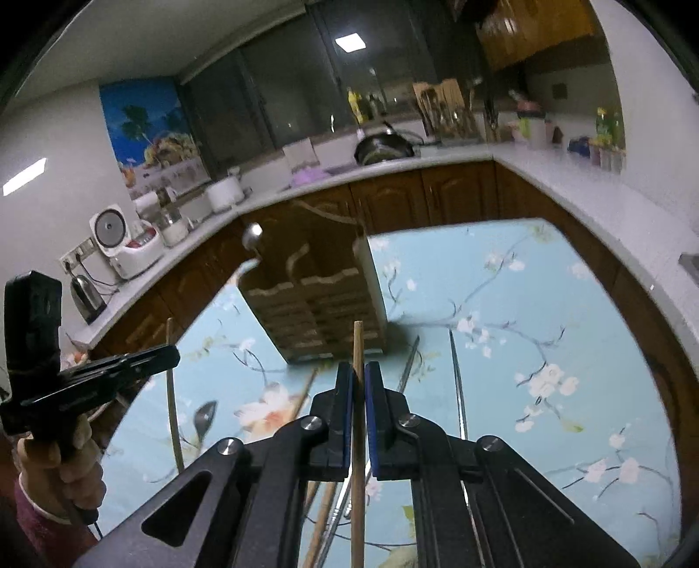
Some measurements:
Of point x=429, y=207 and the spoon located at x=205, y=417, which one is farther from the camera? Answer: point x=429, y=207
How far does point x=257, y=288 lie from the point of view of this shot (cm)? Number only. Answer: 30.6
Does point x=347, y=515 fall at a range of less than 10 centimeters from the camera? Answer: no
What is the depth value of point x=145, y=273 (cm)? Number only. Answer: 101.7
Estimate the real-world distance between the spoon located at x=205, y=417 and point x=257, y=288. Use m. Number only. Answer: 0.197
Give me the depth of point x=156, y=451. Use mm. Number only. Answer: 263
